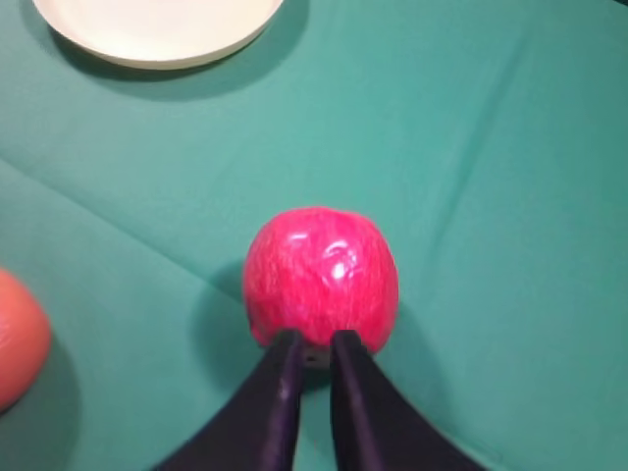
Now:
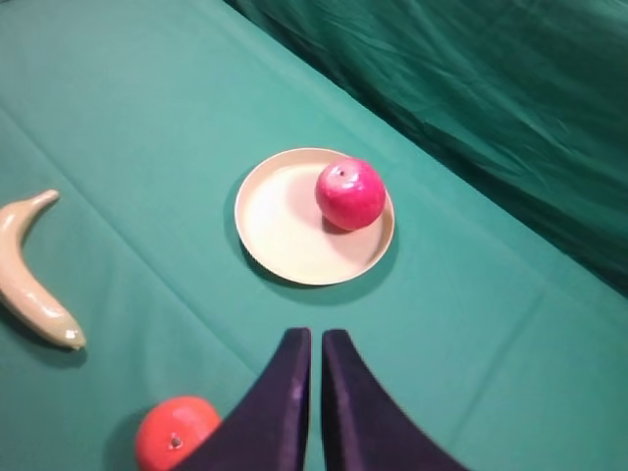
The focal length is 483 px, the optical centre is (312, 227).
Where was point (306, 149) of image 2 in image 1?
out of view
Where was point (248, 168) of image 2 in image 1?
out of view
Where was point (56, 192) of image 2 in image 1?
out of view
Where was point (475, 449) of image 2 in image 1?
[468, 257]
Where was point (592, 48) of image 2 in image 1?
out of view
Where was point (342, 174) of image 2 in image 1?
out of view
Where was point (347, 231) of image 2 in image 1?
out of view
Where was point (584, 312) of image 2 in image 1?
[595, 38]
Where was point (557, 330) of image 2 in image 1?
[562, 68]
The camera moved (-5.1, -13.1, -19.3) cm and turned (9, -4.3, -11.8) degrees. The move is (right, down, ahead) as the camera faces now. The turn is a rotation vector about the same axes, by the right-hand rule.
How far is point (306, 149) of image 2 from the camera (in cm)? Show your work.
In image 1: out of view, so can't triangulate
Estimated depth ≈ 61.2 cm
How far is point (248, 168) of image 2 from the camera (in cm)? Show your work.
In image 1: out of view, so can't triangulate
Estimated depth ≈ 61.5 cm
